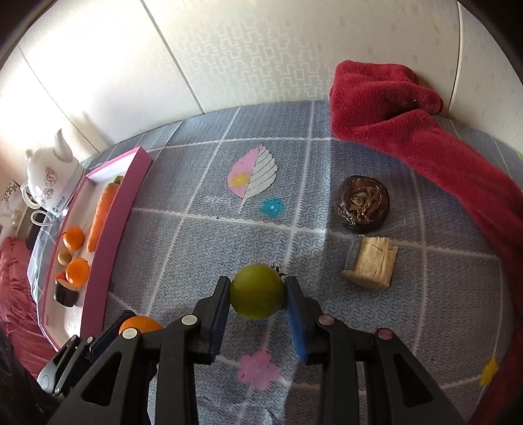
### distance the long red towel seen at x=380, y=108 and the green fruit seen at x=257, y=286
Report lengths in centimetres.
Approx. 16.7cm.

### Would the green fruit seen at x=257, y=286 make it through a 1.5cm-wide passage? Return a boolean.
False

